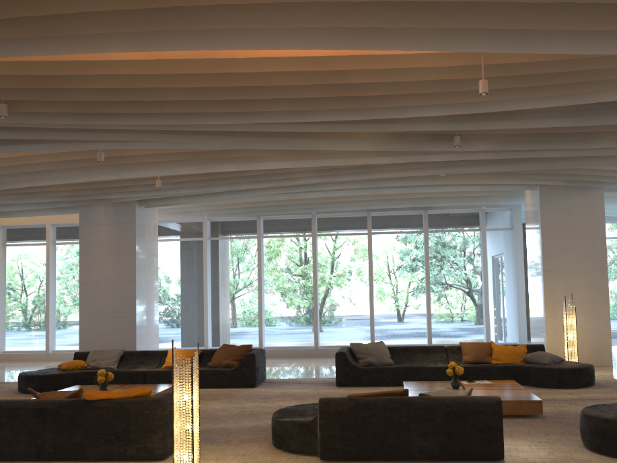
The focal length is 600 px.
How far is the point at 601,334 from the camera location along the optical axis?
37.3ft

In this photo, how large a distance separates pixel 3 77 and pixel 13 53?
164cm

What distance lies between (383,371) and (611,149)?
4.87 metres

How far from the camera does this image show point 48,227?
15.7 m

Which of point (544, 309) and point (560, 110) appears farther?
point (544, 309)

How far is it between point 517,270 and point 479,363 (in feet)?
16.2

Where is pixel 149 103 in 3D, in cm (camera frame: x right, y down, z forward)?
(-174, -140, 670)

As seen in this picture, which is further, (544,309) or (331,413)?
(544,309)

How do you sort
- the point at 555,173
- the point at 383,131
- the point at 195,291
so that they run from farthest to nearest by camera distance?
the point at 195,291, the point at 555,173, the point at 383,131

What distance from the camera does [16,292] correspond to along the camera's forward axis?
15.9m

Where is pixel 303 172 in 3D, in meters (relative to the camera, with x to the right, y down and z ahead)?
(-0.09, -1.02, 10.45)

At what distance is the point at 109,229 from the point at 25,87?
6803 mm

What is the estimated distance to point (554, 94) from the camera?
6255mm

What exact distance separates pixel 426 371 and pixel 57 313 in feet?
34.2

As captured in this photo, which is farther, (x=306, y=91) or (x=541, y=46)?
(x=306, y=91)

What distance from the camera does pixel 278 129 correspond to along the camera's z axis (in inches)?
284

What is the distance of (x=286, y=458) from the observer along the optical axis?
555 centimetres

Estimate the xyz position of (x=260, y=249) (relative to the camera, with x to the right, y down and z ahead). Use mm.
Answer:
(-1202, 448, 14906)

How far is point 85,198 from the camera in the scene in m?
12.0

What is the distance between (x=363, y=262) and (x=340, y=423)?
951 cm

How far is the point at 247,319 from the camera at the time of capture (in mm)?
14992

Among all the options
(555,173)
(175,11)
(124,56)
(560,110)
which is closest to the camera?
(175,11)

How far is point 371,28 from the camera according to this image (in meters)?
4.86
